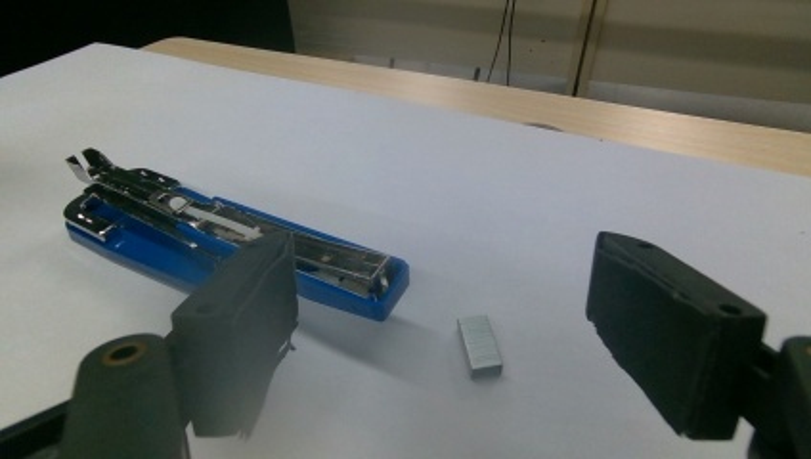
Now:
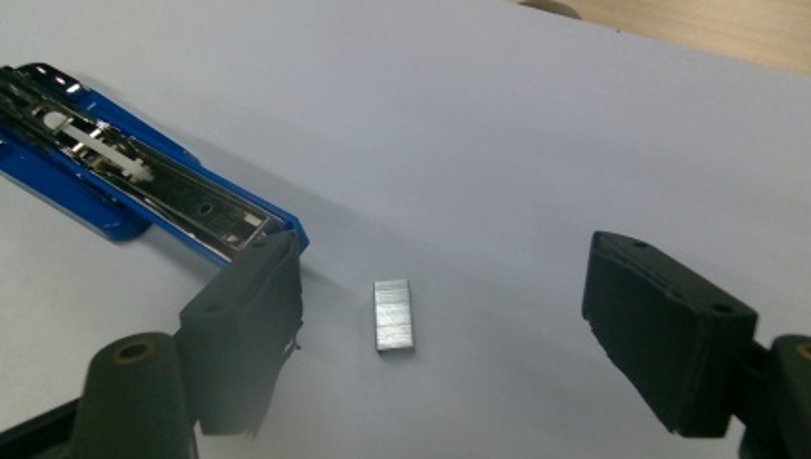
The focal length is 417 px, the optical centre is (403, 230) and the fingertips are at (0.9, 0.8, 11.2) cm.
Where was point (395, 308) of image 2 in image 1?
[479, 337]
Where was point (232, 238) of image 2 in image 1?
[357, 274]
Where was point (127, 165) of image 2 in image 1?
[246, 232]
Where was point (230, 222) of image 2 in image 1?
[351, 264]
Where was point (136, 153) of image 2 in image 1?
[254, 223]
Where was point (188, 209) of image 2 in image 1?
[311, 258]
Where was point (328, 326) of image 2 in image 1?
[422, 360]
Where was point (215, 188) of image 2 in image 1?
[332, 242]
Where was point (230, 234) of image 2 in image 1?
[354, 271]
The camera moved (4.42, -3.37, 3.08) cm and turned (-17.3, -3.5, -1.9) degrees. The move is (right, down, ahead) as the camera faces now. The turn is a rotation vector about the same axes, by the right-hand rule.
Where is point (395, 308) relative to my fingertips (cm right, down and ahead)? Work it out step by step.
Same point in image 1: (479, 337)
Lens distortion: small
Without the rotation = (479, 337) rotated by (17.3, 3.5, 1.9) degrees = (502, 212)
Parallax in x = 502 - 395 = 107 px
Pixels from centre = 502 - 403 = 99 px
Depth = (focal length * move right - pixels from centre * move ahead) / parallax = (417 * 4.42 - 99 * 3.08) / 107 = (1843.14 - 304.92) / 107 = 1538.22 / 107 = 14.4 cm
Right of the camera = (x - centre x) * depth / focal length = (395 - 403) * 14.4 / 417 = -0.3 cm
Down from the camera = (y - centre y) * depth / focal length = (308 - 230) * 14.4 / 417 = 2.7 cm
Offset = (right, down, depth) - fingertips = (-0.3, 2.7, 14.4) - (0.9, 0.8, 11.2) = (-1.2, 1.9, 3.2) cm
Between the fingers? no
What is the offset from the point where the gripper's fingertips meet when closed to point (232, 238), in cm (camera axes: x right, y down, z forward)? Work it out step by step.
Same point in image 1: (357, 274)
Lens distortion: small
Without the rotation = (357, 274) rotated by (17.3, 3.5, 1.9) degrees = (383, 146)
Parallax in x = 383 - 232 = 151 px
Pixels from centre = 383 - 403 = -20 px
Depth = (focal length * move right - pixels from centre * move ahead) / parallax = (417 * 4.42 - (-20) * 3.08) / 151 = (1843.14 - (-61.6)) / 151 = 1904.74 / 151 = 12.6 cm
Right of the camera = (x - centre x) * depth / focal length = (232 - 403) * 12.6 / 417 = -5.2 cm
Down from the camera = (y - centre y) * depth / focal length = (238 - 230) * 12.6 / 417 = 0.2 cm
Offset = (right, down, depth) - fingertips = (-5.2, 0.2, 12.6) - (0.9, 0.8, 11.2) = (-6.1, -0.6, 1.4) cm
Between the fingers? no
